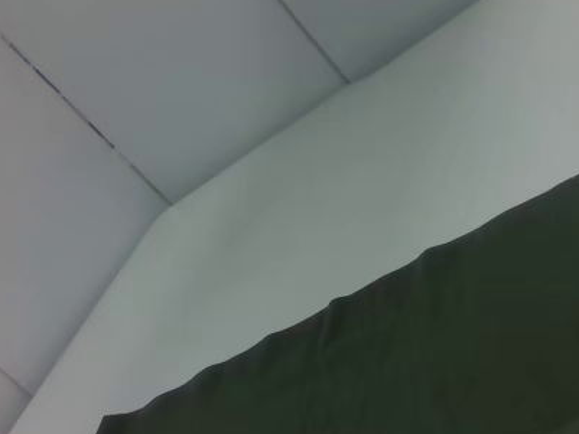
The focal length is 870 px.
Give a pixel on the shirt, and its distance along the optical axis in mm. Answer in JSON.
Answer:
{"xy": [452, 405], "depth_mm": 428}

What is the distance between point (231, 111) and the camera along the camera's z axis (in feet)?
3.709

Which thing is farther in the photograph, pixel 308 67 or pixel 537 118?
pixel 308 67

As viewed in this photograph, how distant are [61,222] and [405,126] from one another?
536 mm

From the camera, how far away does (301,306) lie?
661 millimetres

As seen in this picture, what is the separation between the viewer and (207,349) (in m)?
0.735

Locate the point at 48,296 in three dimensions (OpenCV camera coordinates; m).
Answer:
(-0.300, 0.099, 1.095)

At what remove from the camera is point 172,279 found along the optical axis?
0.975 m

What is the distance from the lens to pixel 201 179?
1.221m

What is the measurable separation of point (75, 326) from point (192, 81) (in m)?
0.344

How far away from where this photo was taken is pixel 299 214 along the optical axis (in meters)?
0.828

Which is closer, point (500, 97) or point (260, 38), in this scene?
point (500, 97)

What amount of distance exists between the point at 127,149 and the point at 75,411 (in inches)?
18.10

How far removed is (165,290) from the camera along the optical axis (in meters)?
0.959

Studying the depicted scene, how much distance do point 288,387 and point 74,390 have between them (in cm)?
42.9

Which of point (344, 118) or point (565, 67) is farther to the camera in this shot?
point (344, 118)

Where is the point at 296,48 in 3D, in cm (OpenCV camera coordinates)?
(0.9, -19.9, 104.1)

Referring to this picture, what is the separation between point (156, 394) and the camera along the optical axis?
2.437ft
